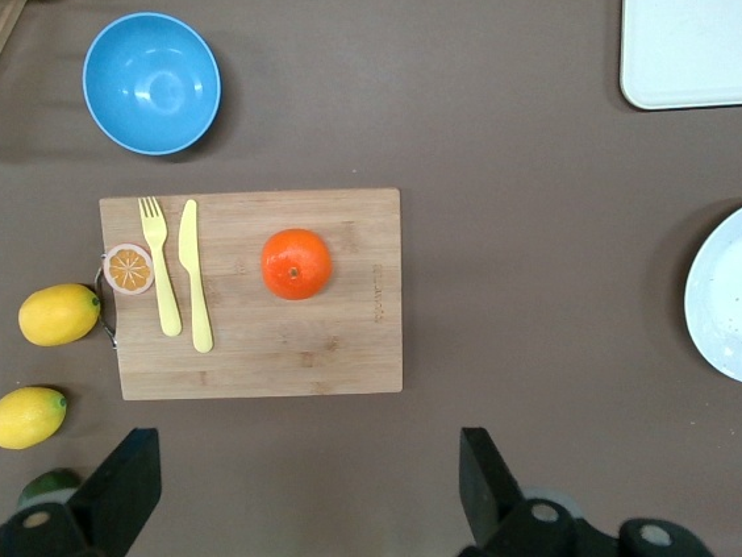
Which is the closer of the orange seen at (296,266) and the wooden cutting board seen at (332,343) to the gripper's fingertips?
Answer: orange
Keeping the pale yellow plastic knife seen at (188,237) where it is, which way must the wooden cutting board seen at (332,343) be moved to reach it, right or left?
Answer: left
Say whether the wooden cutting board seen at (332,343) appears up or down from the pale yellow plastic knife seen at (188,237) in the image.
Answer: down
Is a 20 cm forward movement of the gripper going to overshoot the pale yellow plastic knife seen at (188,237) with the fingertips?
Answer: No
